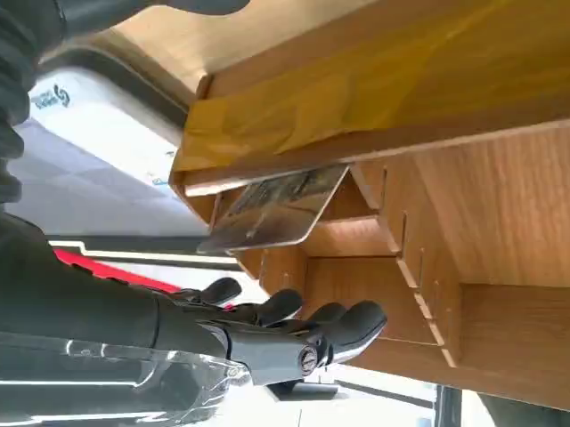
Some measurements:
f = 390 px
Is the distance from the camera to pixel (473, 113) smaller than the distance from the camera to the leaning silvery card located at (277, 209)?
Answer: Yep
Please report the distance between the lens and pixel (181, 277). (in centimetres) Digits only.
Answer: 347.9
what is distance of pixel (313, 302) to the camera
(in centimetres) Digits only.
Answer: 26.3
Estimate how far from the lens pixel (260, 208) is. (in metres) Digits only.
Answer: 0.138
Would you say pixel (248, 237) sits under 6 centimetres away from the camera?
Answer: Nope
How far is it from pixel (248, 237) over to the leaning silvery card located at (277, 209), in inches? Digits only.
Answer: 0.5
